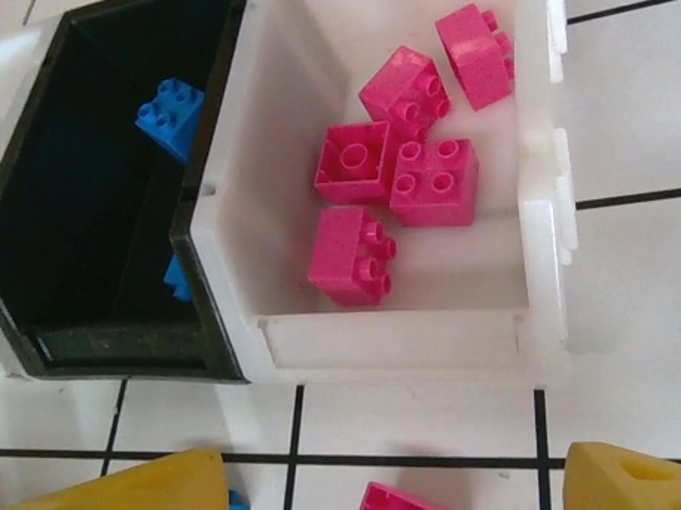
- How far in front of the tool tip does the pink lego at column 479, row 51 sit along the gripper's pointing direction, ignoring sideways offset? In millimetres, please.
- 194 millimetres along the approach axis.
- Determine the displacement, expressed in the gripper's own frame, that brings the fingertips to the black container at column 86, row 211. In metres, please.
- Go 0.151 metres to the left, 0.037 metres down and 0.208 metres forward.
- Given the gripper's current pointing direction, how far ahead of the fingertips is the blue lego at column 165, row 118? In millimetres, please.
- Something like 223 millimetres.
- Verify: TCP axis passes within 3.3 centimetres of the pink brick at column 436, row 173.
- Yep.
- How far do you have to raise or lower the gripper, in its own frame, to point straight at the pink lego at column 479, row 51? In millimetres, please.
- The up/down offset of the pink lego at column 479, row 51 from the tool axis, in the end effector's frame, is 42 millimetres up.
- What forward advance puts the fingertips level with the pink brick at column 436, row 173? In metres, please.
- The pink brick at column 436, row 173 is 0.166 metres ahead.
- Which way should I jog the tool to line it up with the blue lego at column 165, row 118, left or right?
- Left for the blue lego at column 165, row 118.
